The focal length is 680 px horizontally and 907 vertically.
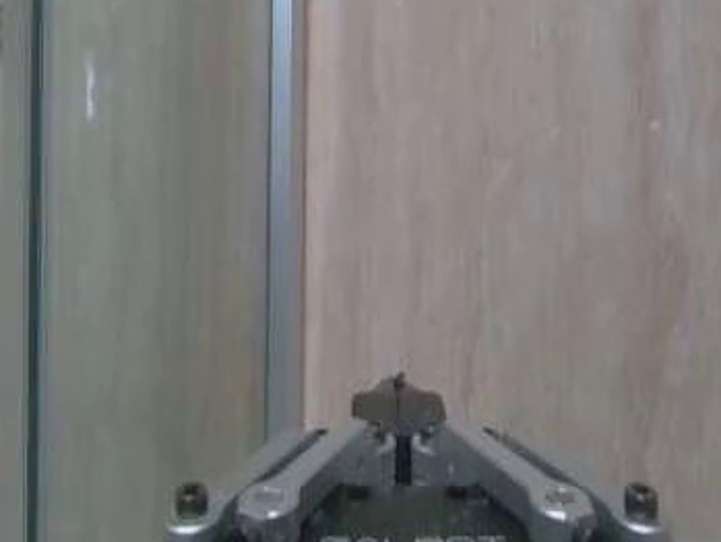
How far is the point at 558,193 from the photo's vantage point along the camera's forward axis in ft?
2.187

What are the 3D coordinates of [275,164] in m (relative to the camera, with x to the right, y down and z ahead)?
(-0.089, -0.084, 0.703)

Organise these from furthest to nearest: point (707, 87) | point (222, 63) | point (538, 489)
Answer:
point (222, 63) > point (707, 87) > point (538, 489)

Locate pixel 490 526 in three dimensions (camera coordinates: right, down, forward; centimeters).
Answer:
(2.7, 3.9, 14.1)

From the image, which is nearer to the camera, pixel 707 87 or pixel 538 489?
pixel 538 489

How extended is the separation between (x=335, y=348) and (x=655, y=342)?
324mm

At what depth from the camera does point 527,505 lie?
0.453ft

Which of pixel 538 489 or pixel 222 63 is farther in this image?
pixel 222 63

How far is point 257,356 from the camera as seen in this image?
0.723m

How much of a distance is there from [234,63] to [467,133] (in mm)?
256

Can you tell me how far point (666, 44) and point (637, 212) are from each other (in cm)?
12.5

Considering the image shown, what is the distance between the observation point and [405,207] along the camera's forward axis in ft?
2.306

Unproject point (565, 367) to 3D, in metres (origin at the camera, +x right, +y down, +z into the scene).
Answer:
(0.205, 0.072, 0.678)

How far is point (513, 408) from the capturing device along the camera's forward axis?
69.1 centimetres

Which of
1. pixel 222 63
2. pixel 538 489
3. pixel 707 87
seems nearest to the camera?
pixel 538 489

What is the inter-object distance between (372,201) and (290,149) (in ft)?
0.314

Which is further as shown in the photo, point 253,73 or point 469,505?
point 253,73

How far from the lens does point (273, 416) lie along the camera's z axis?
2.352ft

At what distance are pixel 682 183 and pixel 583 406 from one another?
0.624 feet

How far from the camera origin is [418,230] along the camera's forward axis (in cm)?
70.2

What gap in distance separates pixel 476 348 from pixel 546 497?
564 millimetres

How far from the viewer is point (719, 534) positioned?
657 millimetres

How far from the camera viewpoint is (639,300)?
65.7cm
